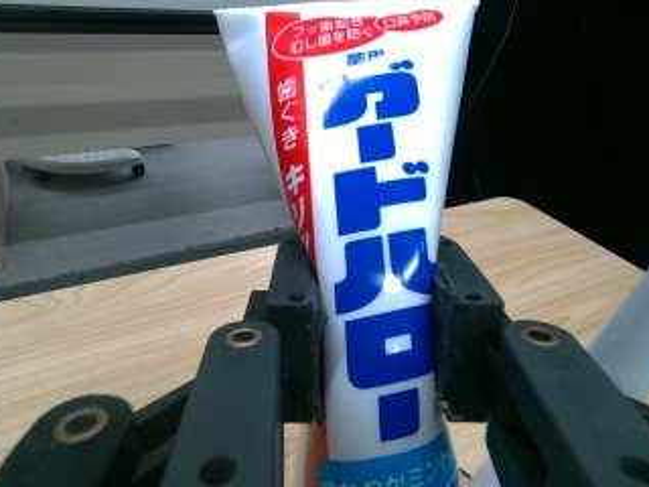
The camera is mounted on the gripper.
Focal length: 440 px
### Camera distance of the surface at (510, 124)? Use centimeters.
Estimated at 131.0 centimeters.

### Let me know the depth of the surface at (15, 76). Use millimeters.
Roughly 984 millimeters from the viewpoint.

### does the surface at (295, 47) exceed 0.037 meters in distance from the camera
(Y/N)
Y.

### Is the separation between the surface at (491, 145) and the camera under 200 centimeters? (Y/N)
Y.

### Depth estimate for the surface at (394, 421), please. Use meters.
It's roughly 0.084 meters from the lens.

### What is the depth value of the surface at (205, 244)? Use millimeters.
1364 millimeters or so.

